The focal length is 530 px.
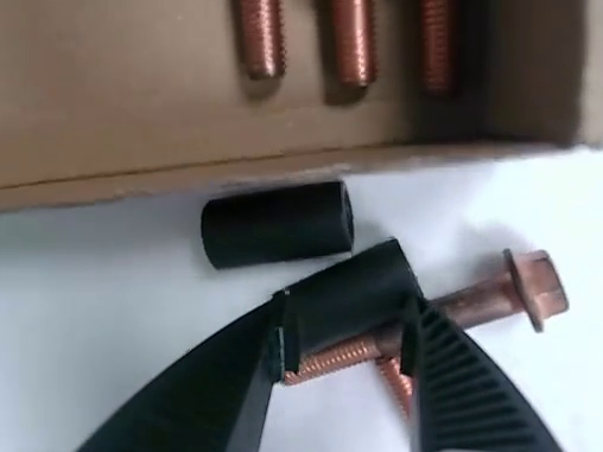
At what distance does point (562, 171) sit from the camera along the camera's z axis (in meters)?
0.118

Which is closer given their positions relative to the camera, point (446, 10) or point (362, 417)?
point (446, 10)

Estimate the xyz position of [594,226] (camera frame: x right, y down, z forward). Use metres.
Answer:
(0.067, 0.000, 0.120)

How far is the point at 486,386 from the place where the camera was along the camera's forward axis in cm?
9.7

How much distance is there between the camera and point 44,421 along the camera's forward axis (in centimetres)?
16.2

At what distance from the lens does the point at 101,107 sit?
0.136 m

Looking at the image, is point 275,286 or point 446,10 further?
point 275,286

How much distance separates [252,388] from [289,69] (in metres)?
0.072

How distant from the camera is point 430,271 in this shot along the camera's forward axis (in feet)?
0.426

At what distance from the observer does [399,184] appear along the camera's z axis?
125 mm

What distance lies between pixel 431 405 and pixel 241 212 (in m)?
0.060

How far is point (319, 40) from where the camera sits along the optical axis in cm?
12.2

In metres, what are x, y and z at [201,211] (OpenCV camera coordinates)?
(-0.025, -0.004, 0.138)

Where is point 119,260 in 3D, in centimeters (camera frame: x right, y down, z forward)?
(-4.8, 0.9, 14.4)

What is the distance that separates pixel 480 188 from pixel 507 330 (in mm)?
37

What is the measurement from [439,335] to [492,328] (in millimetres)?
24

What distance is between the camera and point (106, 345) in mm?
152

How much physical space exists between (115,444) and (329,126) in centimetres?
8.0

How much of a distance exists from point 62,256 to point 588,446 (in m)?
0.148

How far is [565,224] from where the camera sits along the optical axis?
12.1cm
